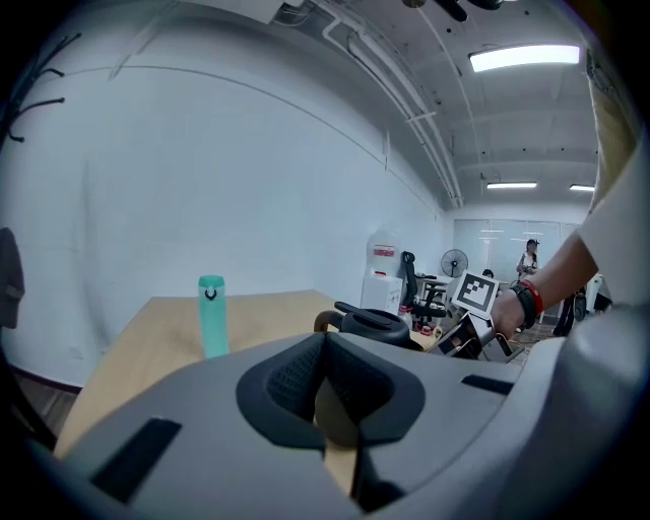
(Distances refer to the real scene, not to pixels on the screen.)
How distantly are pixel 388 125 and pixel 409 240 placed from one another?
73.09 inches

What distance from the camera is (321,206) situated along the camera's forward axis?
118.3cm

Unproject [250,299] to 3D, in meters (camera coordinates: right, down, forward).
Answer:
(-0.422, 0.242, 0.808)

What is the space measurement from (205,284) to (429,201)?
3.97 m

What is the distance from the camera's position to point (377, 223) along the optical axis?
168.7 centimetres

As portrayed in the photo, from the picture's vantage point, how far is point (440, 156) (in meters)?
2.10

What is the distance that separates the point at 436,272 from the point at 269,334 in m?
4.61

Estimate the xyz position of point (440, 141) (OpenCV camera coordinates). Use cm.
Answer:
(174.6, -174.0, 167.8)

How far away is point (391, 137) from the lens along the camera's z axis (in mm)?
1879

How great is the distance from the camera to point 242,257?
0.84 metres

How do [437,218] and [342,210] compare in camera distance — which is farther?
[437,218]

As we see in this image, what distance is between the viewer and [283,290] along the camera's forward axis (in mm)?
1028

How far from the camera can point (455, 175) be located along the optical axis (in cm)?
239.7

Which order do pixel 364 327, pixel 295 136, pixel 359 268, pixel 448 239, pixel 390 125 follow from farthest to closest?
pixel 448 239 → pixel 390 125 → pixel 359 268 → pixel 295 136 → pixel 364 327

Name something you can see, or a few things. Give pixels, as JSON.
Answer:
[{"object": "ceiling light strips", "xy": [523, 58]}]

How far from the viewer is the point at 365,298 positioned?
5.165 ft

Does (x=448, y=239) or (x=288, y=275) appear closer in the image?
(x=288, y=275)

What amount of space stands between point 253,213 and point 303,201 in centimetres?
37.3
